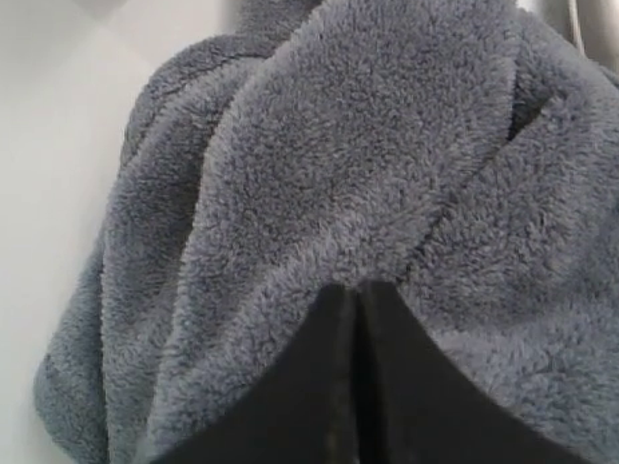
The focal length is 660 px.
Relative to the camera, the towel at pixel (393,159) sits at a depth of 19.7 centimeters.
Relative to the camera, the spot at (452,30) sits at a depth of 20.2 centimeters.
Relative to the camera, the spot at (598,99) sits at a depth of 20.1 centimeters.
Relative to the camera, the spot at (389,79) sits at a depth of 20.1 centimeters.
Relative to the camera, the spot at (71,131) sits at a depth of 28.3 centimeters.
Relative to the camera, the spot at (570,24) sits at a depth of 26.7 centimeters.
